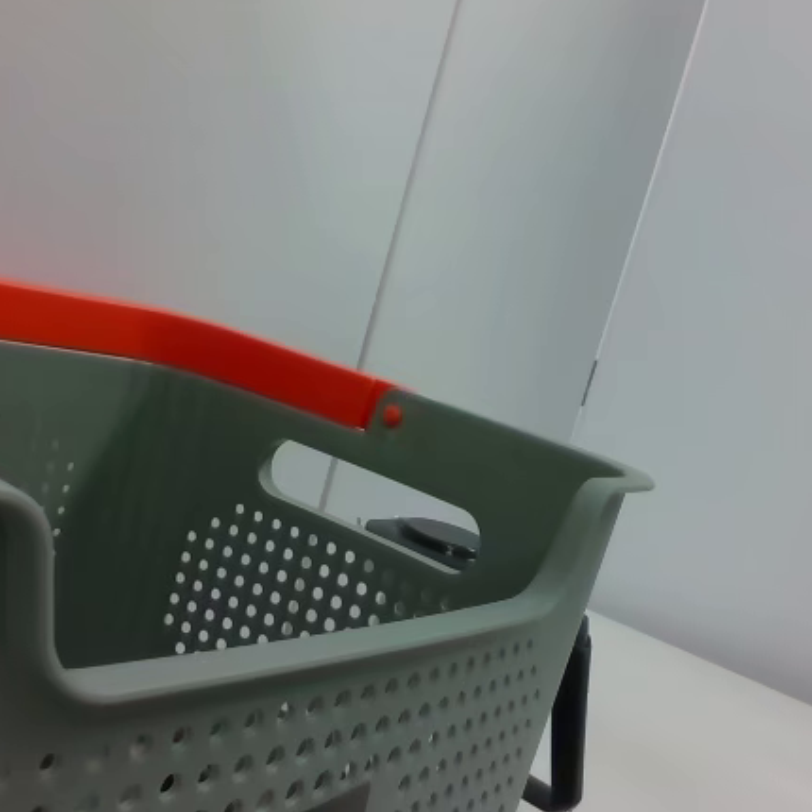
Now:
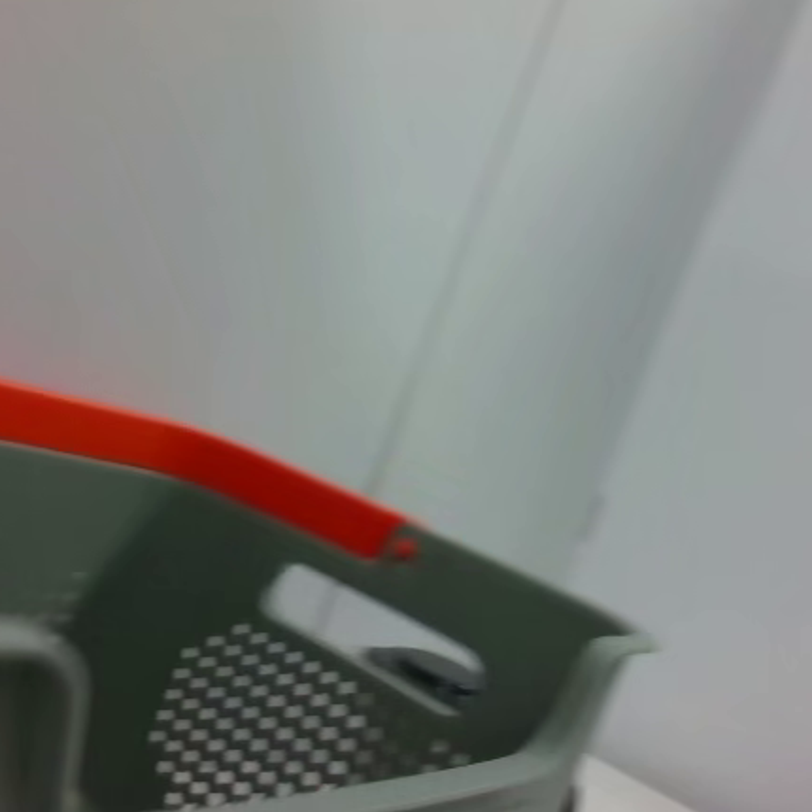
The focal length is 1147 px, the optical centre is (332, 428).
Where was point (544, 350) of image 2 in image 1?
[530, 214]
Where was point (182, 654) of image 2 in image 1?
[185, 538]
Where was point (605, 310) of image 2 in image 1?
[590, 169]
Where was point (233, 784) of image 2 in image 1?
hidden
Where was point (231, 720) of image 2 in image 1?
[239, 598]
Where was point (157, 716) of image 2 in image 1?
[170, 600]
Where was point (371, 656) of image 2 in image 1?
[373, 526]
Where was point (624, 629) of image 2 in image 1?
[617, 471]
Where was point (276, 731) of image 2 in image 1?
[284, 605]
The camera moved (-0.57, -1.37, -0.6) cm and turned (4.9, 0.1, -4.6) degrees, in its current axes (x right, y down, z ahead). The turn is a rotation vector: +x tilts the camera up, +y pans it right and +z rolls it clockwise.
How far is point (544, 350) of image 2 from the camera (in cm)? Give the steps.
In image 1: (530, 214)
Lens distortion: small
Without the rotation = (530, 214) rotated by (-4.9, -0.1, 4.6) degrees = (538, 330)
Shift in y = 330 - 350 = -20 px
Pixels from centre = 330 - 428 = -98 px
Depth = (focal length × move down - pixels from centre × move ahead) / shift = (1147 × (-1.37) - (-98) × (-0.6)) / (-20) = (-1571.39 - 58.8) / (-20) = -1630.19 / (-20) = 81.5 cm
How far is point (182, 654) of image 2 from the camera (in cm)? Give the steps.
In image 1: (185, 538)
Lens distortion: small
Without the rotation = (185, 538) rotated by (-4.9, -0.1, 4.6) degrees = (169, 626)
Shift in y = 626 - 654 = -28 px
Pixels from centre = 626 - 428 = 198 px
Depth = (focal length × move down - pixels from centre × move ahead) / shift = (1147 × (-1.37) - 198 × (-0.6)) / (-28) = (-1571.39 - (-118.8)) / (-28) = -1452.59 / (-28) = 51.9 cm
